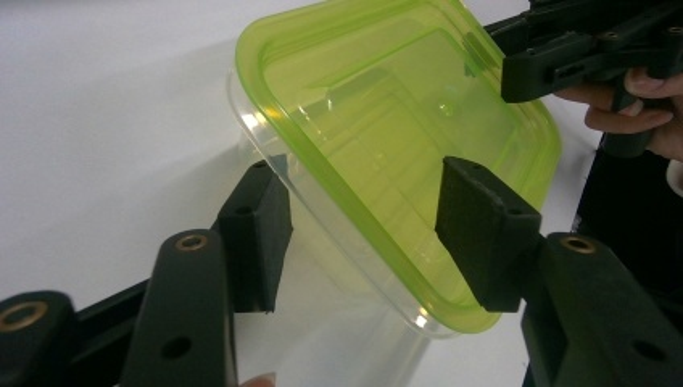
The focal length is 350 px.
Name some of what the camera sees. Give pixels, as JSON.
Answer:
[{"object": "lid", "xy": [387, 136]}]

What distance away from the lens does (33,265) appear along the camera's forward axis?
9.2cm

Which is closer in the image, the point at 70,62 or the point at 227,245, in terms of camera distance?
the point at 227,245

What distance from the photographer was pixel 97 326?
0.212 ft

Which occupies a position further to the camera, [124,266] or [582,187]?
[582,187]

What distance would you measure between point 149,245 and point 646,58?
8.59 inches

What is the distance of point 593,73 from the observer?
171 millimetres

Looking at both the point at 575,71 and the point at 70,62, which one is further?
the point at 575,71

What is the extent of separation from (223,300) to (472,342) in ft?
0.46

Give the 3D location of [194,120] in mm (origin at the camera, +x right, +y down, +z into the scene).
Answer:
(-57, -28, 134)

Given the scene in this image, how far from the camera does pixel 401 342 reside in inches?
5.59

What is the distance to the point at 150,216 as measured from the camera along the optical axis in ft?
0.37

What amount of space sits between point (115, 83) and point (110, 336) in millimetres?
96

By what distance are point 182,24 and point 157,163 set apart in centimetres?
6.8

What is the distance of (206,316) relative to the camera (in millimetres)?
56

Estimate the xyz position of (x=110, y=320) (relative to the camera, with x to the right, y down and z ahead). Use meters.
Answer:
(-0.044, 0.024, 0.066)

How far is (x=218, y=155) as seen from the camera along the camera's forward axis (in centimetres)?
13.3

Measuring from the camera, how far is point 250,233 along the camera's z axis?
76 millimetres
